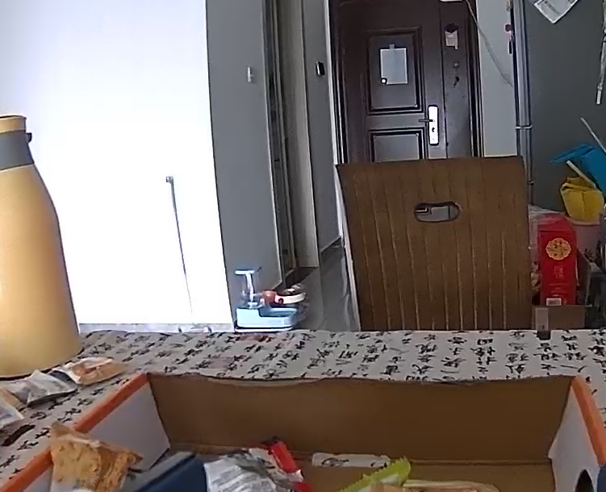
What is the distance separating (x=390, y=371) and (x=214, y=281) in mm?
2453

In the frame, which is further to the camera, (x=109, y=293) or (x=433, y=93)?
(x=433, y=93)

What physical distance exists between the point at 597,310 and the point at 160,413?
1.925 meters

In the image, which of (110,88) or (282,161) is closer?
(110,88)

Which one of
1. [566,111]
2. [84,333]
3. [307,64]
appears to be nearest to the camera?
[84,333]

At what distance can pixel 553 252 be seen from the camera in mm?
1851

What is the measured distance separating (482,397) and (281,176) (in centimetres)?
357.6

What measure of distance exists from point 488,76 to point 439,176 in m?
3.683

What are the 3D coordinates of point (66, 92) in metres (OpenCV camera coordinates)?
(-1.300, -0.849, 3.022)

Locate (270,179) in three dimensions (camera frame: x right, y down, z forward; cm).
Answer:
(-20.0, -40.2, 362.6)

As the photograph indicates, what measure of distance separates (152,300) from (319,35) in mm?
2558

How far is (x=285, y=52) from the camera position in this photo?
13.580 ft

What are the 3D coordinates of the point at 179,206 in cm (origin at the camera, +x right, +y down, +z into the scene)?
(-61.7, -20.1, 295.5)

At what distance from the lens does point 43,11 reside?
2.983 m

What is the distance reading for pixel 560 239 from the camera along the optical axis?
184.7 centimetres

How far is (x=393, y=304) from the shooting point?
120.4 cm

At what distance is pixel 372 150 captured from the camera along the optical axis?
16.010ft

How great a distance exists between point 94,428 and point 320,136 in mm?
4304

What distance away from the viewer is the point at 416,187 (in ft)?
4.016

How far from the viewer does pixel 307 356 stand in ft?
2.152

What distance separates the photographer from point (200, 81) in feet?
9.213

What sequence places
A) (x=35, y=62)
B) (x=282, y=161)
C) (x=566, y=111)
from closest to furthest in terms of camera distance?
(x=566, y=111)
(x=35, y=62)
(x=282, y=161)

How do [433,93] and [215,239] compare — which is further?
[433,93]
